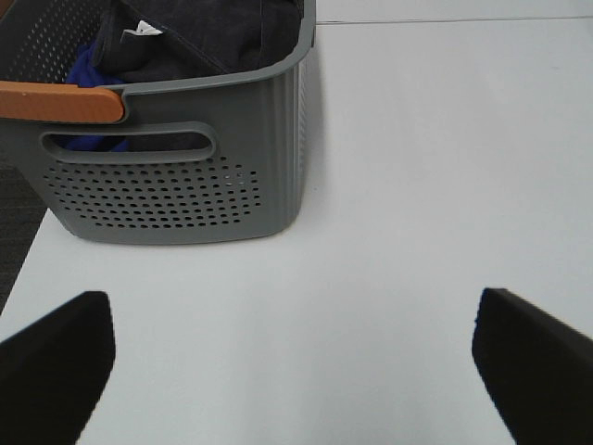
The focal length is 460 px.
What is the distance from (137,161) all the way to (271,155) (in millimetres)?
98

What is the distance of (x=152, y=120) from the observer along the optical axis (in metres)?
0.31

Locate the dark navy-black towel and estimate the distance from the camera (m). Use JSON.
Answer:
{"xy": [204, 42], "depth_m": 0.440}

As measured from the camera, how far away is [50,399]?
0.300 ft

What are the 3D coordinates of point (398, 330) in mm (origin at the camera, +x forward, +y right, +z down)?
(378, 86, 105)

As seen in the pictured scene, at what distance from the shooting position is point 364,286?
40.5 centimetres

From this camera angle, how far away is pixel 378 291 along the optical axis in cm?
40.2

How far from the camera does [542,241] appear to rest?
43.1 centimetres

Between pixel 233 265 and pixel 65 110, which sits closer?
pixel 65 110

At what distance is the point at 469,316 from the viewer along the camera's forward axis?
1.260 ft

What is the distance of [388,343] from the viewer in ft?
1.22

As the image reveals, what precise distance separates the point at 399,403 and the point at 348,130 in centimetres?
30.7

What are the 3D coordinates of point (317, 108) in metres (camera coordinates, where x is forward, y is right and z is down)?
(0.567, 0.028, -0.116)

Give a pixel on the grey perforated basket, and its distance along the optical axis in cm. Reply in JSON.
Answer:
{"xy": [176, 176], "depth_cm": 35.5}

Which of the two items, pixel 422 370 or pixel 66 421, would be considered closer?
pixel 66 421

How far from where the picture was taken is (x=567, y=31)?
66.3 cm

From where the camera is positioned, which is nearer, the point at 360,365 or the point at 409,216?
the point at 360,365

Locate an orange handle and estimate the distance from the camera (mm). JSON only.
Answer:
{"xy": [61, 100], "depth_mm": 287}

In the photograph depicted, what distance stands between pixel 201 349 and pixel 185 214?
4.42 inches

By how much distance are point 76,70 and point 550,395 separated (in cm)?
50.9
